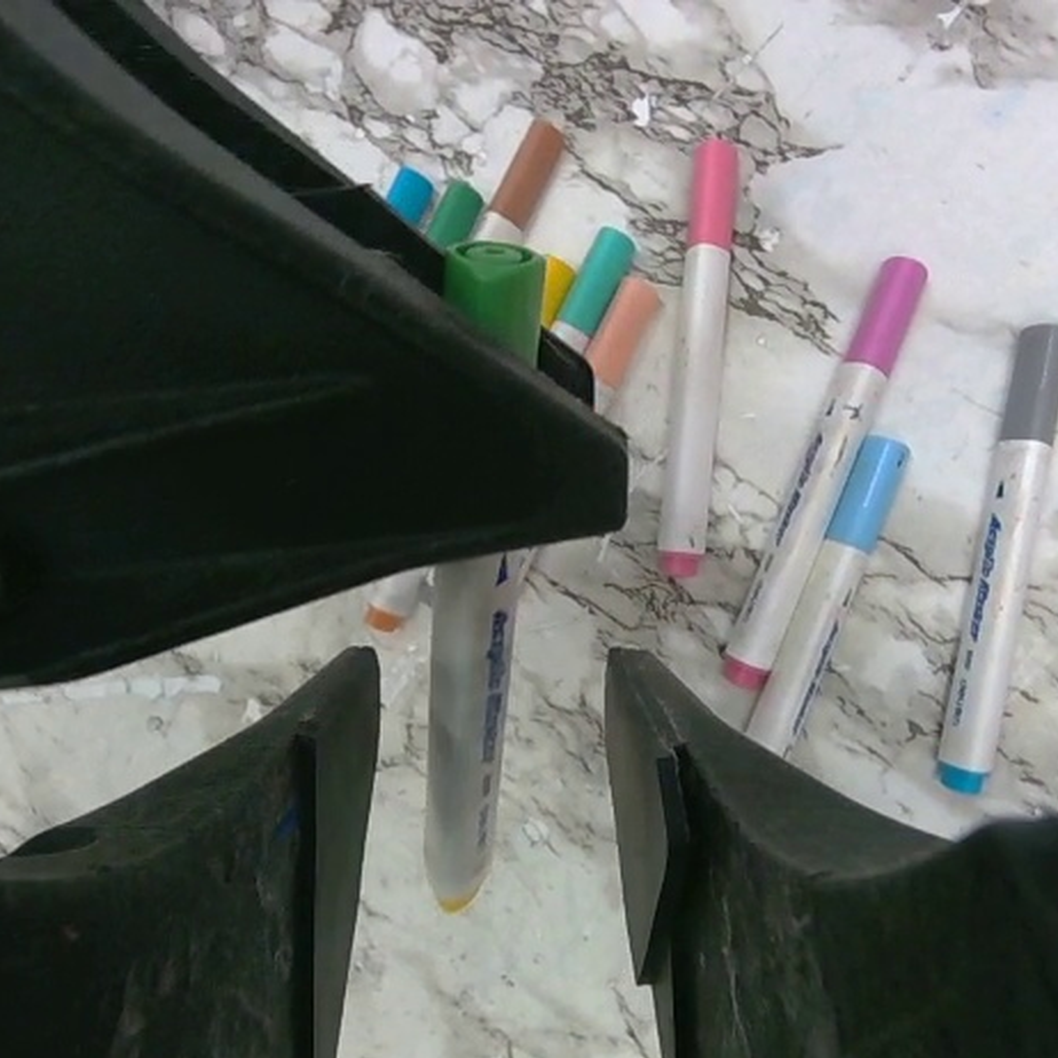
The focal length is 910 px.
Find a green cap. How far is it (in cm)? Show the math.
Location: (608, 262)
Opposite edges: (573, 326), (623, 233)
Size in the image = sqrt((623 - 573)^2 + (326 - 233)^2) = 106 px
Actual size ≈ 3.0 cm
Distance from the camera = focal length * actual size / size in the image = 910 * 3.0 / 106 = 25.8 cm
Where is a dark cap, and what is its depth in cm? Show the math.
Location: (1040, 365)
Opposite edges: (1026, 438), (1048, 325)
Size in the image = sqrt((1048 - 1026)^2 + (438 - 325)^2) = 115 px
Actual size ≈ 2.9 cm
Distance from the camera = focal length * actual size / size in the image = 910 * 2.9 / 115 = 22.9 cm
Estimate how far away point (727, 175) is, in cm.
25.1
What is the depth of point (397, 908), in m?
0.28
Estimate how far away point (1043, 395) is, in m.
0.23
